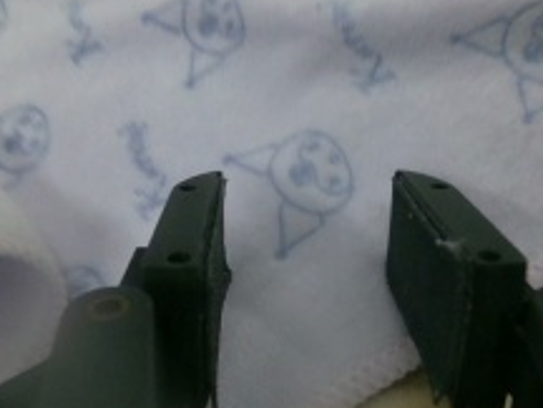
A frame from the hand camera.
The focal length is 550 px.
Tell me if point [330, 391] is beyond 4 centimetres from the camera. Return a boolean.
True
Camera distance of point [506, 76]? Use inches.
4.7 inches.
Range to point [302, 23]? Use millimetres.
139 millimetres.
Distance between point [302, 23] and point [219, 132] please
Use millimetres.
36 millimetres.
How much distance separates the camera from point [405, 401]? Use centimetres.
9.9 centimetres.
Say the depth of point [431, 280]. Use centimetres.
8.1 centimetres.
